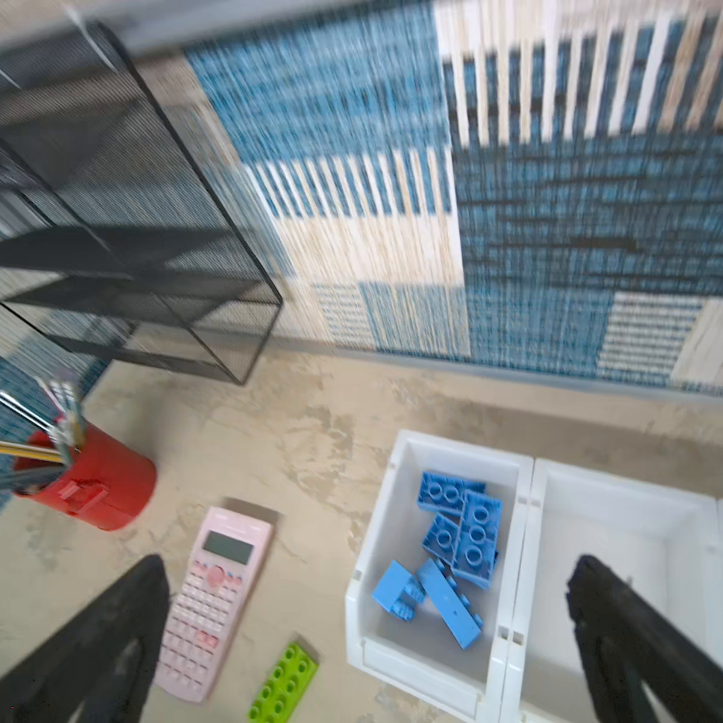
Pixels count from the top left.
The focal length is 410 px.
**What's the along-axis gap between the gripper tips and the calculator?**
242 mm

**Find the left/right offset of the green lego relative to the tips of the gripper.**
64 mm left

**The calculator - right of the hand or not?**
Nope

**Robot, how far forward along the approach axis is the green lego from your fingertips?**
143 mm

